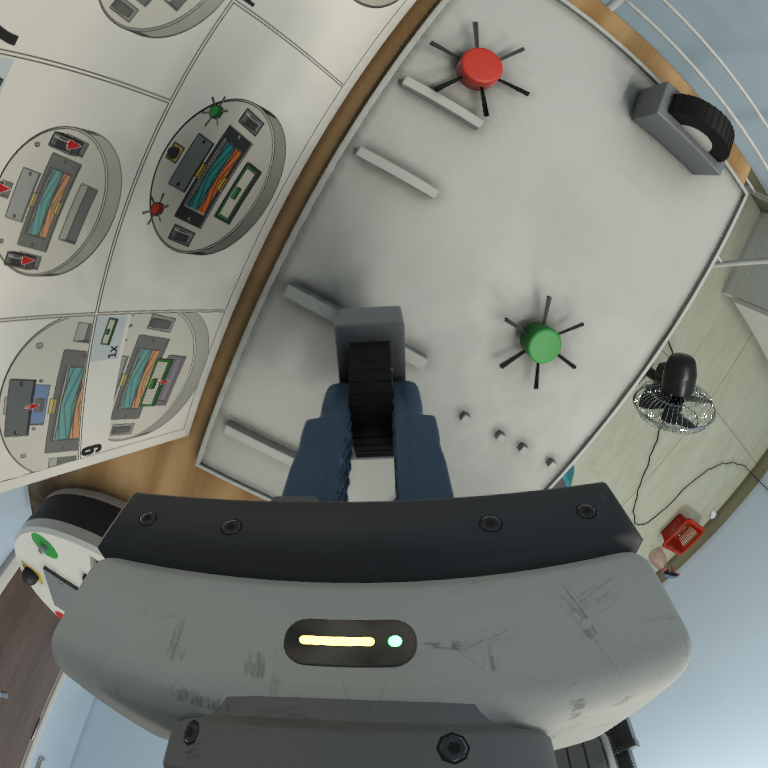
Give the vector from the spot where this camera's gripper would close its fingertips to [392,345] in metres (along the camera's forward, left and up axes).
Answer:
(-0.008, -0.008, 0.024)

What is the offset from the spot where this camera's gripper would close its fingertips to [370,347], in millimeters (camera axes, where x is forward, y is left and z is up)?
(-13, 1, 22)

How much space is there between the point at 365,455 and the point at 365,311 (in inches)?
2.49

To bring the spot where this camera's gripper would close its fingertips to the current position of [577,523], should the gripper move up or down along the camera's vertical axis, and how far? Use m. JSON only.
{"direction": "down", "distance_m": 0.019}

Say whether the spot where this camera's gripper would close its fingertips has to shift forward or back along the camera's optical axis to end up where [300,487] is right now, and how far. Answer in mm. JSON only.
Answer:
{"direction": "back", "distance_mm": 65}

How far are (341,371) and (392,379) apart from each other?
22 mm

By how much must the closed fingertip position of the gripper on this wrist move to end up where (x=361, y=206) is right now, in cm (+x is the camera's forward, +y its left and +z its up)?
(4.0, 0.8, 10.9)

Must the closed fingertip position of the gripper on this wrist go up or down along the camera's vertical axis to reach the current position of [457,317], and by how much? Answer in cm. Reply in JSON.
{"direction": "up", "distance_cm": 4.9}

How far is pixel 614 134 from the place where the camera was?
17.8 cm

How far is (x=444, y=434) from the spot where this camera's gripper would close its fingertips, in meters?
0.12

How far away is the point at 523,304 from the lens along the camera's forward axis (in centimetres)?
22.8

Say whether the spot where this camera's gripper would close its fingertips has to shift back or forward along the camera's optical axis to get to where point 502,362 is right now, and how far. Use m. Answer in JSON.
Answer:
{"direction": "forward", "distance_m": 0.070}

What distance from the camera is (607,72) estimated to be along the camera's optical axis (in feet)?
0.52

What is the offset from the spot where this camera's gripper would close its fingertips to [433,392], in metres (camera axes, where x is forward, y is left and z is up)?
(0.090, -0.037, 0.002)

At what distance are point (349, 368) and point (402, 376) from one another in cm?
2.7

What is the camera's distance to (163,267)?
0.16 meters

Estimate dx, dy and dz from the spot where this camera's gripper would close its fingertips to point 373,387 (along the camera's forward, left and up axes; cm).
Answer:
(-2.2, -0.1, 0.7)

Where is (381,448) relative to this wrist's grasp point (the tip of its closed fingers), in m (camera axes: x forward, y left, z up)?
(-0.012, -0.004, -0.018)

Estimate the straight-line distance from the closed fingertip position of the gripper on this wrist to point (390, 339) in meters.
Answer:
0.03

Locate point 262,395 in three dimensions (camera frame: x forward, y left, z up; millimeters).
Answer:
(254, 83, -8)
